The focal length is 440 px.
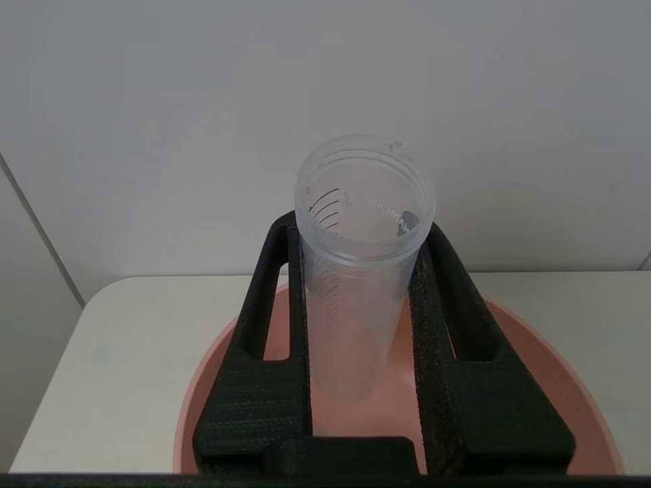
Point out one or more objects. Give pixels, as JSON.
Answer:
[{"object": "pink bowl", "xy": [536, 366]}, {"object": "clear graduated test tube", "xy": [353, 297]}]

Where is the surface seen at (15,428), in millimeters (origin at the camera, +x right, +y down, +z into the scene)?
(-321, 192, 443)

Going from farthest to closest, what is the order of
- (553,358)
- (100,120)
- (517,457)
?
(100,120), (553,358), (517,457)

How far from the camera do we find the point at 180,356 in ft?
0.859

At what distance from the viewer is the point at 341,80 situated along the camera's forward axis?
209 millimetres

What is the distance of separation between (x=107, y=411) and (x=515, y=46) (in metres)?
0.279

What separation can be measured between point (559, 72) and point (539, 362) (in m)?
0.138

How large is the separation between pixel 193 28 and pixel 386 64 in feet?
0.289

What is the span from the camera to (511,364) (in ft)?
0.250

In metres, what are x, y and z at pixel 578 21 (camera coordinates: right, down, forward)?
(0.113, -0.100, 0.196)

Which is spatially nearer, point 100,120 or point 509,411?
point 509,411

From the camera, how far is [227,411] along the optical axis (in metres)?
0.070

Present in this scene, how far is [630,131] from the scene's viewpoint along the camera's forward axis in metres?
0.240

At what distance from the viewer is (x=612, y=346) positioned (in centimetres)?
26.9

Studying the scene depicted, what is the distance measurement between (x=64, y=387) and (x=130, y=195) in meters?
0.116

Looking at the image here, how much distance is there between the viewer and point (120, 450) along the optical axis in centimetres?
22.2

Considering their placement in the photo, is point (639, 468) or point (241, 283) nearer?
point (639, 468)

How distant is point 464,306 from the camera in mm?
93
